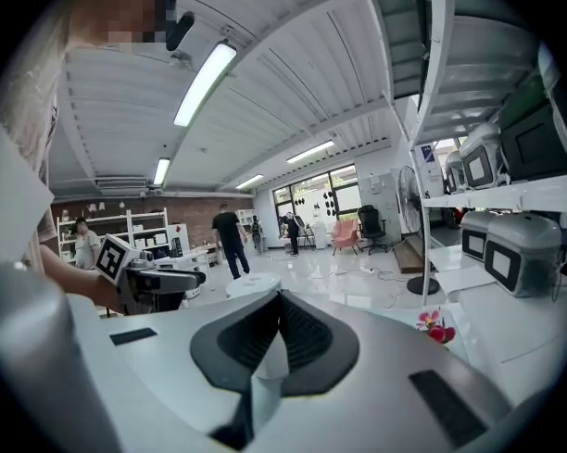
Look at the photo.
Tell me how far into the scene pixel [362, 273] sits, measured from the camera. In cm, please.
213.8
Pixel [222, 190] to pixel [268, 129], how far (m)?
3.129
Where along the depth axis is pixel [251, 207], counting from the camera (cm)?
558.7
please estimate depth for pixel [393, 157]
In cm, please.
301.2
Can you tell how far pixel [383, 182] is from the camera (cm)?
304.6
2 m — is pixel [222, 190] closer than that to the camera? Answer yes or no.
No.
